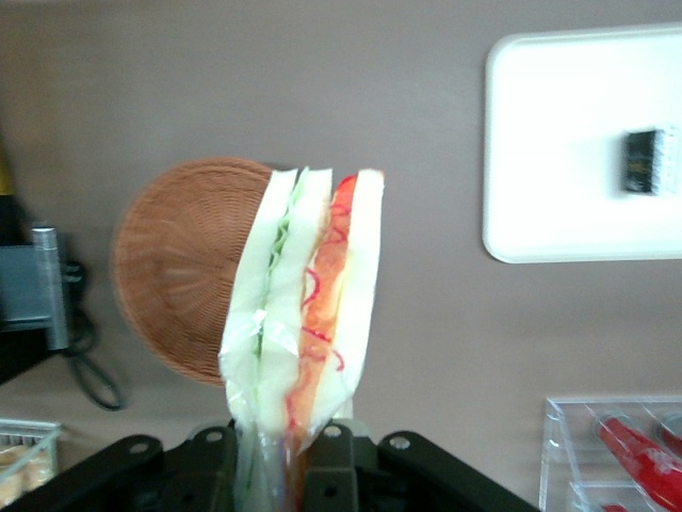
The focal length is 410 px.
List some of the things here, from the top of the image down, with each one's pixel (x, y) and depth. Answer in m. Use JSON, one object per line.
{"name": "white tray", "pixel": [562, 107], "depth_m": 0.491}
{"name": "brown wicker basket", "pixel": [178, 246], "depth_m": 0.549}
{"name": "wire basket", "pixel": [28, 449], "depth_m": 0.633}
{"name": "red bottle", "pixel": [651, 467], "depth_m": 0.469}
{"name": "clear plastic container", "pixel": [579, 473], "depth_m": 0.587}

